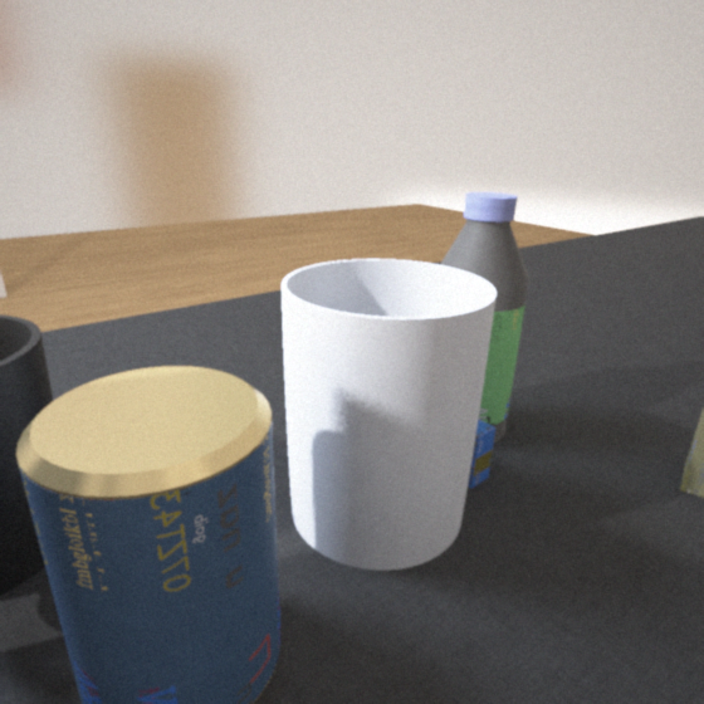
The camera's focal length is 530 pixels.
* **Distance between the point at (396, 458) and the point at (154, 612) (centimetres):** 11.0 cm
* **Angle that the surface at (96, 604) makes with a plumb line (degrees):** 0 degrees
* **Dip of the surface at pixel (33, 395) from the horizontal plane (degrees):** 88 degrees
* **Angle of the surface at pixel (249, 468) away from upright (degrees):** 0 degrees
